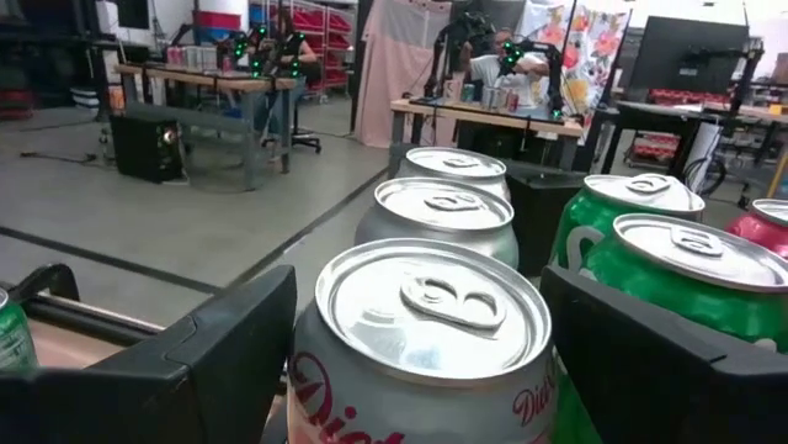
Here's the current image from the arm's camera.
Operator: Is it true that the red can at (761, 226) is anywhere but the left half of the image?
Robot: Yes
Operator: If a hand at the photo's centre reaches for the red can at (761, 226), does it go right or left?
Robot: Right
